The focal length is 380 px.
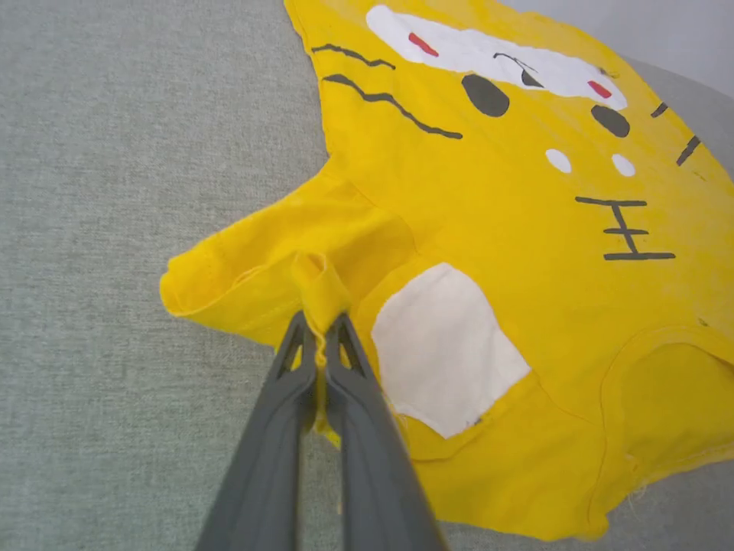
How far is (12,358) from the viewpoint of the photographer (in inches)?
4.44

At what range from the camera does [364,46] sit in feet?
0.74

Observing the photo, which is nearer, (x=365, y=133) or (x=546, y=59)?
(x=365, y=133)

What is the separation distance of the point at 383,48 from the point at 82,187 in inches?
7.33

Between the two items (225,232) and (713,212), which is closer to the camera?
(225,232)

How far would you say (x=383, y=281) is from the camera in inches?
6.23

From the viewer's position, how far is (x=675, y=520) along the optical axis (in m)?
0.18

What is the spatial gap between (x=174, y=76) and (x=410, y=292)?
0.16m

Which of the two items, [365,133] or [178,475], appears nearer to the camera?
[178,475]

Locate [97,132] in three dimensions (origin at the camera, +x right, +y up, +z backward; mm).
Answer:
(-117, 62, -151)

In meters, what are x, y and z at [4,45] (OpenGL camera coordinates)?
(-0.174, 0.111, -0.158)

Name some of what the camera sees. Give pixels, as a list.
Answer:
- sleeve (246,260)

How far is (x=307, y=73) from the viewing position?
20.7cm

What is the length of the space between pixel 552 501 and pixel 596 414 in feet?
0.14

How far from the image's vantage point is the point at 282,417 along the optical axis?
6.7 centimetres

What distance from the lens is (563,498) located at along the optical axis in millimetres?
152

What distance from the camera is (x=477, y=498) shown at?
14.4cm

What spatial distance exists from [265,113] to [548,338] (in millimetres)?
171
